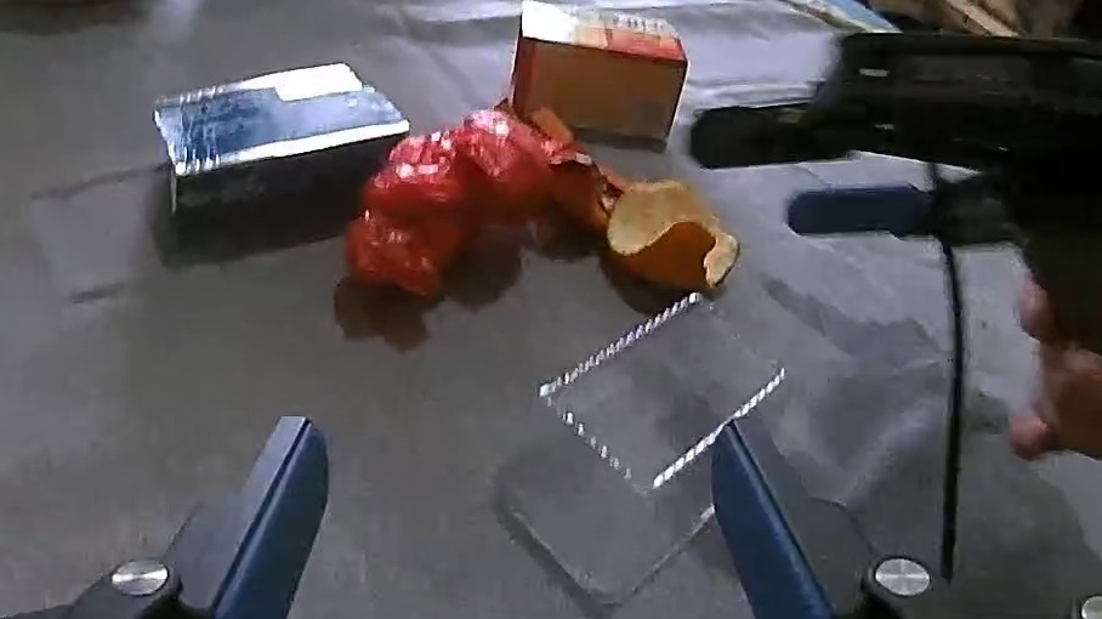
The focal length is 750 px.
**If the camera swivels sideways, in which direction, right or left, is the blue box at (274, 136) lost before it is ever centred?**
Right

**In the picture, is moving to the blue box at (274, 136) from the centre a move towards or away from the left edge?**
Towards

